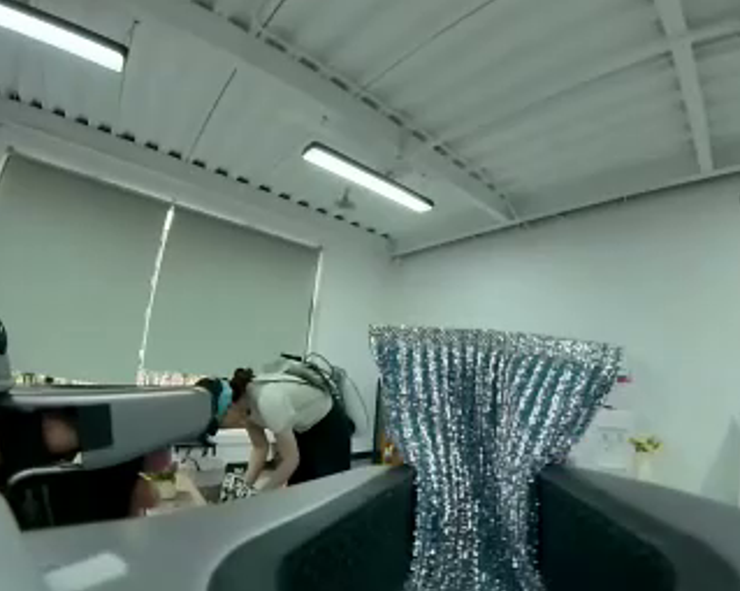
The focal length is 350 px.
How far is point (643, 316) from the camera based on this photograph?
2.167 meters

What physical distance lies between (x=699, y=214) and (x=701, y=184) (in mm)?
278

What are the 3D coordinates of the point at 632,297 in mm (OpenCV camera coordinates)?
(2063, 19, 2267)

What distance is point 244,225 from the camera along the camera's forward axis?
3862mm

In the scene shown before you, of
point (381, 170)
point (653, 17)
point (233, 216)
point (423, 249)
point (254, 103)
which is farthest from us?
point (423, 249)

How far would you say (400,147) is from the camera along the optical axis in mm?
2441

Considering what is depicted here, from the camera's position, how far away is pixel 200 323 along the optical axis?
3.601 m

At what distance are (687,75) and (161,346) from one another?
4568 mm

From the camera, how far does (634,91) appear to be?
156.3 centimetres

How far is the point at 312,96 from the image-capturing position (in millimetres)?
2032

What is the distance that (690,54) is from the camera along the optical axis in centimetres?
104.0

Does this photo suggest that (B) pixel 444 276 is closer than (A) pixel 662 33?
No

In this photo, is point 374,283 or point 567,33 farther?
point 374,283

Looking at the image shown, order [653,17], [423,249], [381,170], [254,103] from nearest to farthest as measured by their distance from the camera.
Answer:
[653,17], [254,103], [381,170], [423,249]

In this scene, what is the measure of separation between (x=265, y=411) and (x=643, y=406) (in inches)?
100.92

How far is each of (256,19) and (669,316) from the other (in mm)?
3373

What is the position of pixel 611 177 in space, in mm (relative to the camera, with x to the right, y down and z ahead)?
(2011, -1057, 2431)

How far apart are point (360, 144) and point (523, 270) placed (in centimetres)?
189.3

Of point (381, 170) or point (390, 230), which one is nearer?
point (381, 170)

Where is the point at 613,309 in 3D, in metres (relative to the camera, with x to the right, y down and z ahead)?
(1.956, 0.118, 2.380)

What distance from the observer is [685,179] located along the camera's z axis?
1905 mm

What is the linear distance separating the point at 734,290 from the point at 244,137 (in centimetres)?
402.9

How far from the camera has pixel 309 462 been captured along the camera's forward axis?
1669 millimetres
